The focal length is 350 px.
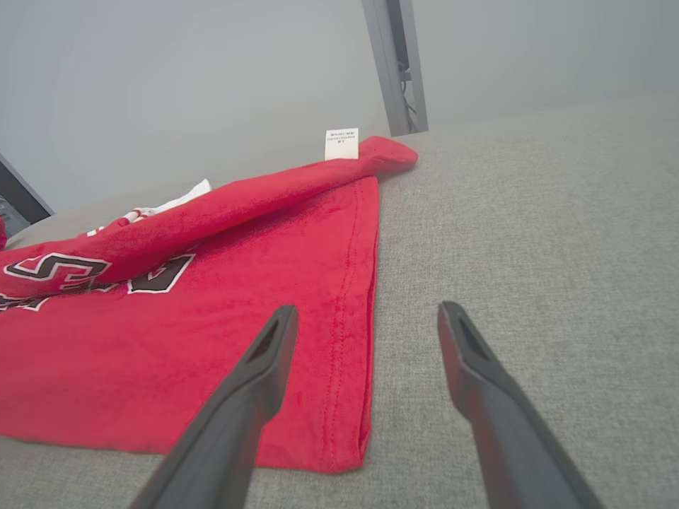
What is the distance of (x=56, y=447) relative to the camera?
178 mm

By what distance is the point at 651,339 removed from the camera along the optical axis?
0.398 ft

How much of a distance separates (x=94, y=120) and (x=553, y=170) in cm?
82.9

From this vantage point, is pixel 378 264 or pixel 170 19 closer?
pixel 378 264

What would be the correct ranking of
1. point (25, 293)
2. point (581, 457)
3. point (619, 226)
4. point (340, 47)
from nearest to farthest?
1. point (581, 457)
2. point (619, 226)
3. point (25, 293)
4. point (340, 47)

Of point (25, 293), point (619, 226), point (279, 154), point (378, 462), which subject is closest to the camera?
point (378, 462)

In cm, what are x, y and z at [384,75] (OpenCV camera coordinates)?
(7.5, -29.9, 57.3)

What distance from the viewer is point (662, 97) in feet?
0.851

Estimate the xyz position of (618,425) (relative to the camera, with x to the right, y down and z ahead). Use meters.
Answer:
(0.091, 0.056, 0.106)

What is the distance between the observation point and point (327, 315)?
0.177 metres

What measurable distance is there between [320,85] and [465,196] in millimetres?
465

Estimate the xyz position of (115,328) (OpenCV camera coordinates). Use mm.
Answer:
(-134, 44, 215)

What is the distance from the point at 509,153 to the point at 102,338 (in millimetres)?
299

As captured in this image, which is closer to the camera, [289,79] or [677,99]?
[677,99]

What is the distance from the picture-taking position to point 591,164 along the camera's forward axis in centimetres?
21.4

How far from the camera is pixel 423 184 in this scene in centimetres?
25.3

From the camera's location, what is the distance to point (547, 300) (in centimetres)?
14.9

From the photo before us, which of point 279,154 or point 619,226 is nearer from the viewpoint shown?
point 619,226

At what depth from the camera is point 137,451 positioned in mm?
159

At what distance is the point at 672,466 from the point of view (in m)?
0.094

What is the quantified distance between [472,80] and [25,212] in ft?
4.568

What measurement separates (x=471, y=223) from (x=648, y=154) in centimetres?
12.8
